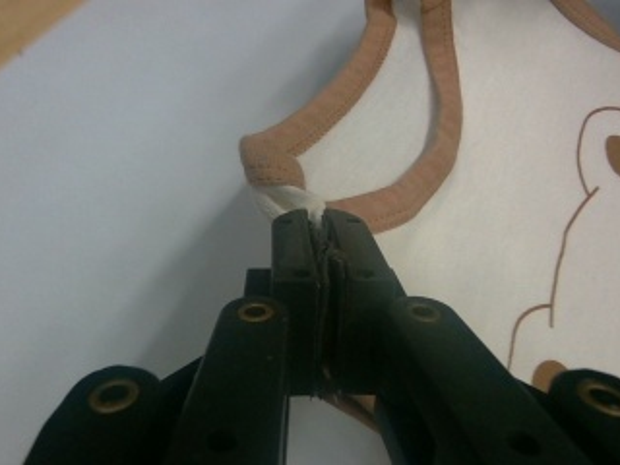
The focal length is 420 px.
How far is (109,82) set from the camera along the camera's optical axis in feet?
0.758

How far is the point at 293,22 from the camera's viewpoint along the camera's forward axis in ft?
0.862

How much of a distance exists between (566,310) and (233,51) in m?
0.218

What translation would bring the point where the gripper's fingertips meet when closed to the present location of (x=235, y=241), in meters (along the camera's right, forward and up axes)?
(-0.035, 0.079, 0.004)

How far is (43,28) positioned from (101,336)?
239mm

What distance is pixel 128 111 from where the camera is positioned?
22.3 cm

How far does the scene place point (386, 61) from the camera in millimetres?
175

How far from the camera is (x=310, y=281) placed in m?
0.081

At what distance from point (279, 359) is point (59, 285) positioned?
0.157 meters

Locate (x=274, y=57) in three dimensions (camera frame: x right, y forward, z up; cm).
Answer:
(-2.2, 24.8, 10.4)

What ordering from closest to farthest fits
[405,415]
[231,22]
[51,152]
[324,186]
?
[405,415], [324,186], [51,152], [231,22]

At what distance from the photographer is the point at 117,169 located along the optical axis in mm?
206

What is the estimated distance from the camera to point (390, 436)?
0.072 m

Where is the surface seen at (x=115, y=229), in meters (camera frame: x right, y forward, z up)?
(-0.092, 0.191, 0.001)

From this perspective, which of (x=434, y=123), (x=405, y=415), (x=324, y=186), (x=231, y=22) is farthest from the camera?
(x=231, y=22)

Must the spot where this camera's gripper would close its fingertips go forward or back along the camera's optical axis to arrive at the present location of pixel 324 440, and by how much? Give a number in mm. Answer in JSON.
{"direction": "forward", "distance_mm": 45}

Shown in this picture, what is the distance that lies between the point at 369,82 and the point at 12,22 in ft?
0.895

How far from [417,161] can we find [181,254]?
0.109 m

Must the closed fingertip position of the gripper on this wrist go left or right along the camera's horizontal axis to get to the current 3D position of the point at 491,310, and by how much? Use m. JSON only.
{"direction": "right", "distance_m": 0.070}

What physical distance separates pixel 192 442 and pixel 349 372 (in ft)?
0.130

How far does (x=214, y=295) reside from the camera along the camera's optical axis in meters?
0.181

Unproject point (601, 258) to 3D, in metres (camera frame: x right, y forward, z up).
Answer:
(0.130, 0.198, -0.012)

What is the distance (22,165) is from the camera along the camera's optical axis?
8.00 inches

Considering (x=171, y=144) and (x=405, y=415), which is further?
(x=171, y=144)

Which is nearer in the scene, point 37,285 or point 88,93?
point 37,285

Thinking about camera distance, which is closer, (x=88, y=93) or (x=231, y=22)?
(x=88, y=93)

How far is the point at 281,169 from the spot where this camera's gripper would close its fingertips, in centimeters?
3.2
